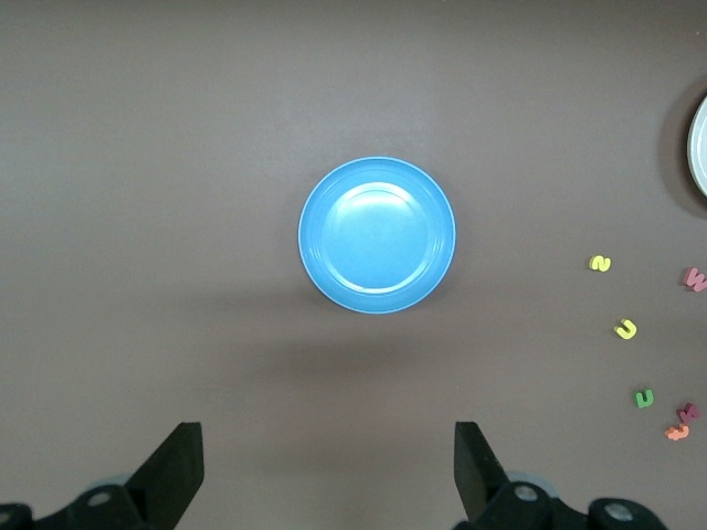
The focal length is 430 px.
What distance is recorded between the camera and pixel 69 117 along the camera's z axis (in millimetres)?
522

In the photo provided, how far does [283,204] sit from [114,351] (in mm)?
299

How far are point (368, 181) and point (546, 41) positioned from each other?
286 millimetres

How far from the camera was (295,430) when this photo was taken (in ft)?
1.941

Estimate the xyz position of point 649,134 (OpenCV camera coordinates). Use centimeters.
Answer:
(38.4, -17.9, 55.8)

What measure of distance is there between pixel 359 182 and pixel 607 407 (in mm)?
477

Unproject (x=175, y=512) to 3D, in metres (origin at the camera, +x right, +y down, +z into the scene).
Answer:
(-0.054, 0.072, 0.126)

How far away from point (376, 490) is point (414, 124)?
20.02 inches

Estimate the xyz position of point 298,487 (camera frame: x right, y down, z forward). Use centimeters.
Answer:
(-8.2, 30.9, 60.4)

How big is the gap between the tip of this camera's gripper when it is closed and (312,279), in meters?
0.381

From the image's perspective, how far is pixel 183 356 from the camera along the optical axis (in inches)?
22.46

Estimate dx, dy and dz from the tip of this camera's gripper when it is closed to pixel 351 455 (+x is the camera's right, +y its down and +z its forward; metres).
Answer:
(0.003, 0.199, 0.437)

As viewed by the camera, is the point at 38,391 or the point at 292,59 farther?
the point at 38,391

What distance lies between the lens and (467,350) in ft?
1.925

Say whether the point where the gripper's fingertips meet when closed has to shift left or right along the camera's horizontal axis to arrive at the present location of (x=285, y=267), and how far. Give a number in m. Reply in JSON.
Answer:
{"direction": "left", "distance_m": 0.083}

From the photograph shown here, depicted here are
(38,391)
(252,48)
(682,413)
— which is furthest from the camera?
(682,413)

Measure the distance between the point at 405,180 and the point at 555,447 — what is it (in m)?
0.440

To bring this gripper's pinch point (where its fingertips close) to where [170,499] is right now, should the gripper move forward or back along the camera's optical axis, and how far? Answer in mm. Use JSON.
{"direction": "back", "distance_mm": 39}

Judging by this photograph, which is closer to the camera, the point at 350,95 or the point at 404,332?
the point at 350,95

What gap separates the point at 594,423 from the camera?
2.010 ft

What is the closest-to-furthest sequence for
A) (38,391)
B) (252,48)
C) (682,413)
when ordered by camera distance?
(252,48), (38,391), (682,413)

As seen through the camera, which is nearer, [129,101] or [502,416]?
[129,101]

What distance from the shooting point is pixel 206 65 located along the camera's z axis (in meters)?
0.521

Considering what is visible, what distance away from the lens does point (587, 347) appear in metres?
0.596

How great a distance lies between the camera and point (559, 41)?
53.6 centimetres

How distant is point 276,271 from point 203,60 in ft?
0.900

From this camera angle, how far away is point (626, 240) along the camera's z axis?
1.893 feet
